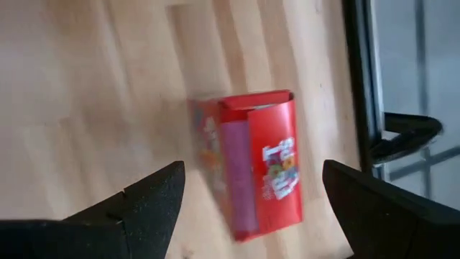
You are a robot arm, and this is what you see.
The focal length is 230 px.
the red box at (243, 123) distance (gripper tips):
23 millimeters
